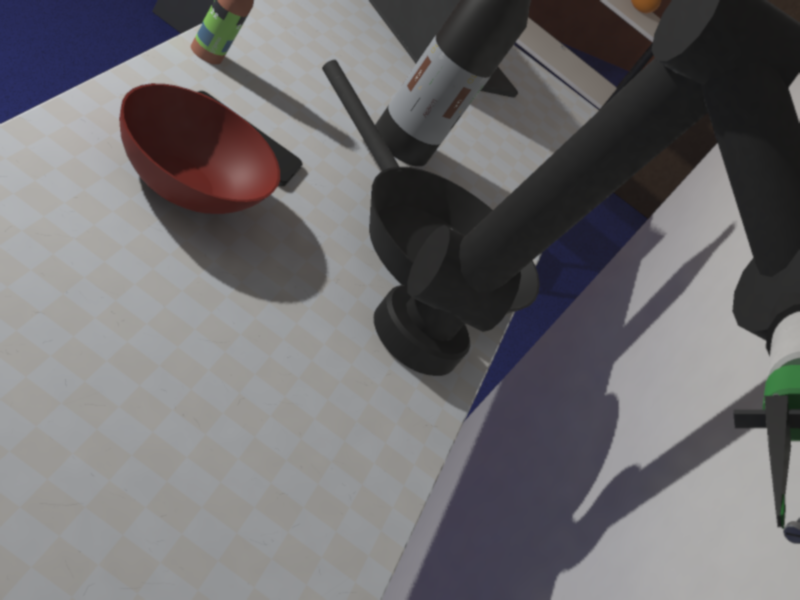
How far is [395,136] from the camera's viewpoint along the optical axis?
4.793 ft

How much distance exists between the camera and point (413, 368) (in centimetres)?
115.2

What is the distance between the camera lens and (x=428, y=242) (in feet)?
3.79

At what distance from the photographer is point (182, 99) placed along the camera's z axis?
1191 mm

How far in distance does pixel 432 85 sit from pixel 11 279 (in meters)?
0.66

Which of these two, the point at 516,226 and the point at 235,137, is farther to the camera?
the point at 235,137

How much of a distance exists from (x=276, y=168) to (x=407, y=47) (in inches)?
25.24

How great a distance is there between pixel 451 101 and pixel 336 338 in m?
0.44

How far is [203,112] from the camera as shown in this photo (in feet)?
3.95

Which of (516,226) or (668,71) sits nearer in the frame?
(668,71)

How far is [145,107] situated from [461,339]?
1.355 ft

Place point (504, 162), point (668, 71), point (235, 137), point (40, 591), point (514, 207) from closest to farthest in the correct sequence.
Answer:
point (40, 591) → point (668, 71) → point (514, 207) → point (235, 137) → point (504, 162)

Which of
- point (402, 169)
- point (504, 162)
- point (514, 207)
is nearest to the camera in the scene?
point (514, 207)

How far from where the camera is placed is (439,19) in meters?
1.67

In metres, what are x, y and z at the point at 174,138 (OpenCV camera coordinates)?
(-0.243, -0.174, 1.194)

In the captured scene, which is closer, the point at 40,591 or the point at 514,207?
the point at 40,591

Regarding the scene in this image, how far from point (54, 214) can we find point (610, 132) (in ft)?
1.66

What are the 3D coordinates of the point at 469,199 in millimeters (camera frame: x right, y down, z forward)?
(89, -129, 1418)

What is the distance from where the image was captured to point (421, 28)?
170.8 centimetres

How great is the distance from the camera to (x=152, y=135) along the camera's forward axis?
3.852 ft

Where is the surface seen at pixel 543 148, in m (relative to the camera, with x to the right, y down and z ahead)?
(0.231, -0.244, 1.783)

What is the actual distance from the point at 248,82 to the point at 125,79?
0.636 feet

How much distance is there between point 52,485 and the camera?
81.0cm
